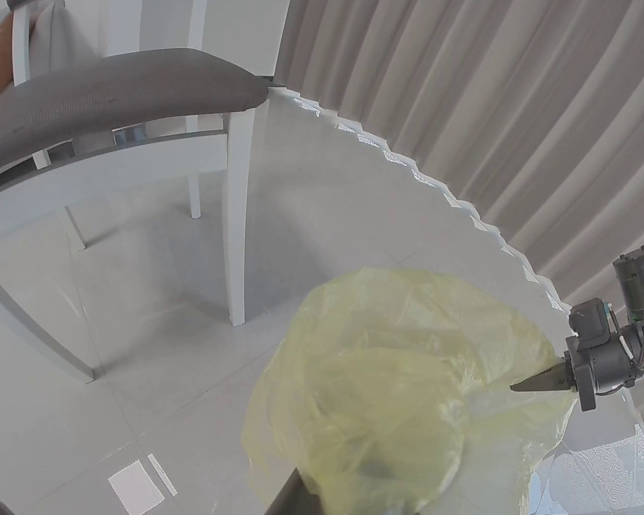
Judging by eye, point (209, 188) is 821 mm from the camera.
Of point (231, 489) and point (336, 140), the more remote from the camera is point (336, 140).
Point (326, 139) sits 1352 mm from the camera.
Checking point (440, 95) against point (303, 69), the farther from the camera turns out to be point (303, 69).
The camera's distance to point (154, 299) comes out to 510 mm.
A string stretched from point (440, 95) to point (231, 489) would measure 1675 mm.
Point (209, 188) and point (326, 139) sit about 777 mm from each other.
A string stretched from point (303, 69) to point (154, 299) would measure 1879 mm.
